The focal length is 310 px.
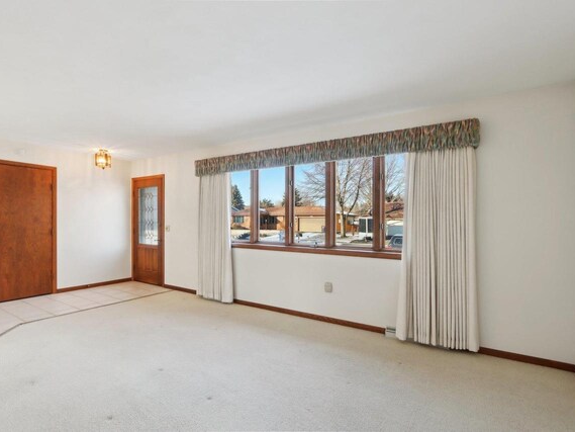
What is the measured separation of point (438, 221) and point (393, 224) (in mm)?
564

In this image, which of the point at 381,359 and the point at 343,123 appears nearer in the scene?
the point at 381,359

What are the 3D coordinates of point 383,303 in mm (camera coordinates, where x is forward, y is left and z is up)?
(3581, -1083, -983)

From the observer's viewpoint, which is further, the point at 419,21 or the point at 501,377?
the point at 501,377

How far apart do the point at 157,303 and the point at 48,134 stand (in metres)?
2.83

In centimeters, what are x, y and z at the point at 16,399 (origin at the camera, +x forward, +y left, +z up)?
(222, 194, -131)

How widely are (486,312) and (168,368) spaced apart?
2.98m

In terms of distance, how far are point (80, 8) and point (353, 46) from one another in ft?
5.47

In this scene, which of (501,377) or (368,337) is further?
(368,337)

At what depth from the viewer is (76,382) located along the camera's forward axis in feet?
8.01

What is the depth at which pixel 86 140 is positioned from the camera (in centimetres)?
463

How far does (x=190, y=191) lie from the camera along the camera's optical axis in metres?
5.40

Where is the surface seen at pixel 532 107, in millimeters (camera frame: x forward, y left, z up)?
(2877, -2200, 973)

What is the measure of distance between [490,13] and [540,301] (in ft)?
7.94

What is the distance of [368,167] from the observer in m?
3.84

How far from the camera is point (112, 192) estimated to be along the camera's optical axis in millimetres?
6017

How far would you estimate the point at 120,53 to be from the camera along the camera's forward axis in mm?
2221

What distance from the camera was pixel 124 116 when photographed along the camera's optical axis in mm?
3566

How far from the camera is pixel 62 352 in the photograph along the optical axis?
2.97 m

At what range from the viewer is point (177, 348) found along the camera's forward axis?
10.2ft

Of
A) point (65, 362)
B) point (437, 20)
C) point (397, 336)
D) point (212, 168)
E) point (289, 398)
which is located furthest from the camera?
point (212, 168)

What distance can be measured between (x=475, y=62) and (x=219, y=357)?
326 centimetres

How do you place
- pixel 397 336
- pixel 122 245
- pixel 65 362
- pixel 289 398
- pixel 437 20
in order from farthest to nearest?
1. pixel 122 245
2. pixel 397 336
3. pixel 65 362
4. pixel 289 398
5. pixel 437 20
